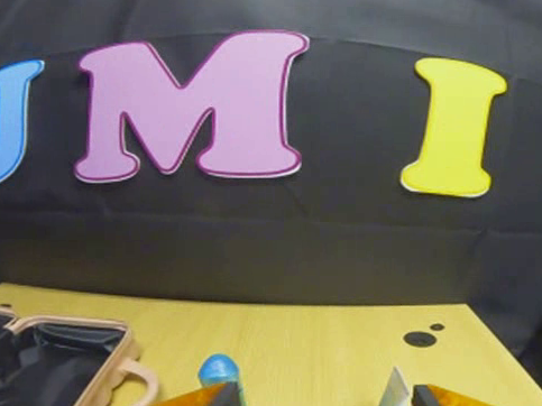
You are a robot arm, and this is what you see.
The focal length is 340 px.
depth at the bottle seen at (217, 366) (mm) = 250
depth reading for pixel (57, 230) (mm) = 586
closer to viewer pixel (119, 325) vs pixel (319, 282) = pixel (119, 325)
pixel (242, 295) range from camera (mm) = 613
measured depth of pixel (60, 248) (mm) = 605
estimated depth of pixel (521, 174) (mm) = 470
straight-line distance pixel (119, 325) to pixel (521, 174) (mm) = 719
